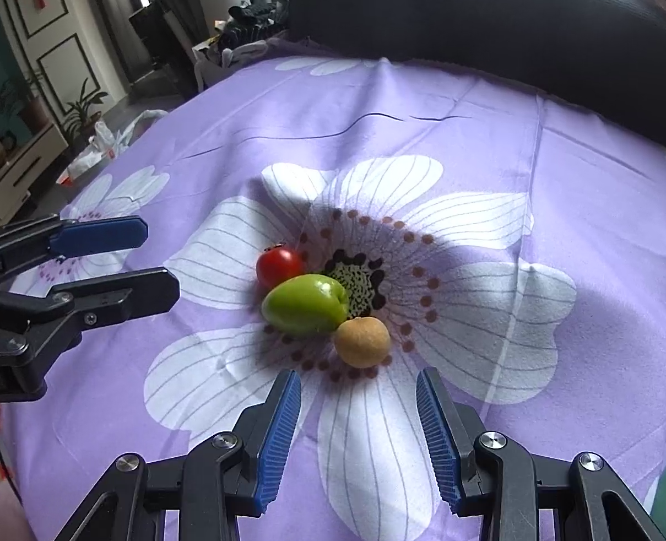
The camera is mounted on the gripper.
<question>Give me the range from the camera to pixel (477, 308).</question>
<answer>Roughly 0.151 m.</answer>
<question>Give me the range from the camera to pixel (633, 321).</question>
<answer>Roughly 0.119 m.</answer>
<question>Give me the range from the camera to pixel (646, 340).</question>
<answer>Roughly 0.111 m.</answer>
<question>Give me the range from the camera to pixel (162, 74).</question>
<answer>Roughly 1.679 m.</answer>
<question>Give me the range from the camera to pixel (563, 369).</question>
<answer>Roughly 0.124 m.</answer>
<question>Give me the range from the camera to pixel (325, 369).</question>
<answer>Roughly 0.171 m.</answer>
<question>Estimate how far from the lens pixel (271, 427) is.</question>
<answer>Roughly 0.087 m.</answer>
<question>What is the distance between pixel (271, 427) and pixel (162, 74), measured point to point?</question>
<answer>Roughly 2.306 m.</answer>
